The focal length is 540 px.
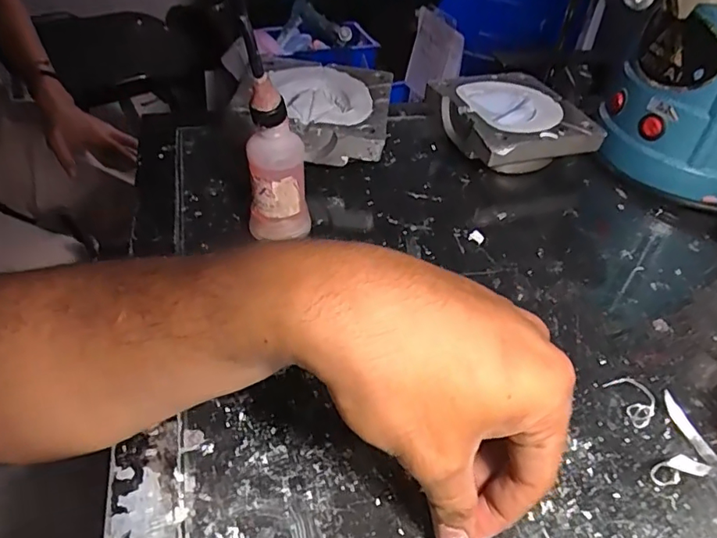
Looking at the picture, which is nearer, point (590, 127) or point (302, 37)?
point (590, 127)

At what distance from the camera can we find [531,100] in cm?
47.4

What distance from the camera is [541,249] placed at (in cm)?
39.6

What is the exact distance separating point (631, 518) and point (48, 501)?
1055mm

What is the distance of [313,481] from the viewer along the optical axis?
0.257 m

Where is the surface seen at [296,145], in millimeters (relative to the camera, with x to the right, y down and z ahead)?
(-40, -79, 344)

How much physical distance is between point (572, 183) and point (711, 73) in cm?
13.3

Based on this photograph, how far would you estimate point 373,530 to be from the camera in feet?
0.797

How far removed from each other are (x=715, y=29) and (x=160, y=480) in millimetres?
464

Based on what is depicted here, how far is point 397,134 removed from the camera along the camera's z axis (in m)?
0.510

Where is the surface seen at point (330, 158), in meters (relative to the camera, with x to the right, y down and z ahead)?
(-0.022, -0.087, 0.424)

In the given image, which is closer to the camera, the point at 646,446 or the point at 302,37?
the point at 646,446

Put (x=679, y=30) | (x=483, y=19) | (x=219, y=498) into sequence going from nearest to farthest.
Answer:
(x=219, y=498)
(x=679, y=30)
(x=483, y=19)

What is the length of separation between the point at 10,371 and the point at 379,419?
0.158m

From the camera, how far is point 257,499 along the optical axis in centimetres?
24.9

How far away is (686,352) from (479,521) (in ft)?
0.637

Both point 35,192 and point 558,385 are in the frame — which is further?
point 35,192

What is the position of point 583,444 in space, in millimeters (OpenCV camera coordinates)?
(118, 92, 281)

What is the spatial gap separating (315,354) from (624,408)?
0.684 ft

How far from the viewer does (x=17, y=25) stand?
89.9 centimetres

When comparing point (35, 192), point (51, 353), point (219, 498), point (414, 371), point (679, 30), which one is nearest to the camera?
point (414, 371)

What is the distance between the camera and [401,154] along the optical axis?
0.487m

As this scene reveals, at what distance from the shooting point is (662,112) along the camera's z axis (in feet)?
1.421
